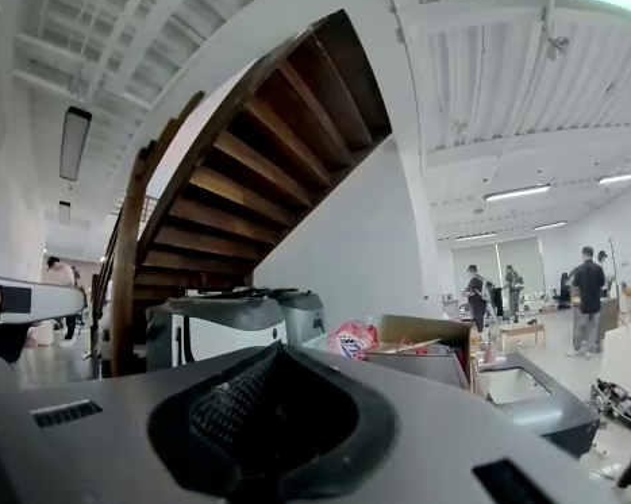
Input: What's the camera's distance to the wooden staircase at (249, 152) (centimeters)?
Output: The camera is 128.8 centimeters from the wooden staircase at (249, 152).
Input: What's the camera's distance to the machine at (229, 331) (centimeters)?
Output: The camera is 74.9 centimeters from the machine at (229, 331).
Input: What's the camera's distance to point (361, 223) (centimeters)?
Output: The camera is 194.0 centimeters from point (361, 223).
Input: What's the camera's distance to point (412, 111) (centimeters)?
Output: The camera is 142.9 centimeters from point (412, 111).
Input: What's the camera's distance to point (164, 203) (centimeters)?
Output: The camera is 113.7 centimeters from point (164, 203).
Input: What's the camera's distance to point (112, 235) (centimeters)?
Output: The camera is 165.8 centimeters from point (112, 235).
